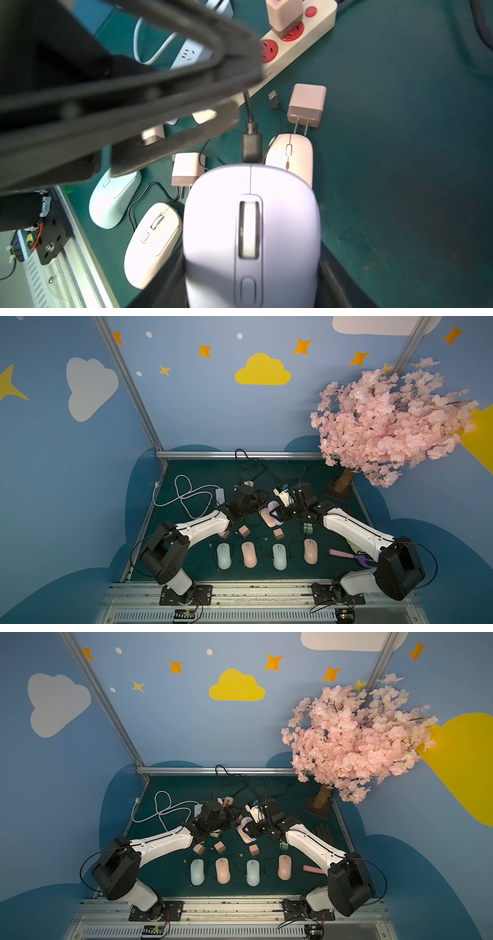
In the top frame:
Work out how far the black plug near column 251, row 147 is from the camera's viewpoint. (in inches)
3.6 inches from the camera.
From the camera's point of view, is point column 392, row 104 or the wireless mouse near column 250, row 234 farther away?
Point column 392, row 104 lies farther out.
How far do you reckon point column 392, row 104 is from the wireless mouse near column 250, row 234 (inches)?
Around 9.6 inches, point to point.
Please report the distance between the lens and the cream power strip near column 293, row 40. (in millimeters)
Looks like 240 millimeters.
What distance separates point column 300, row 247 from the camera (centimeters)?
The camera is 6.7 centimeters from point column 300, row 247.
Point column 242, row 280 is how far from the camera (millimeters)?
Estimated at 66 millimeters.
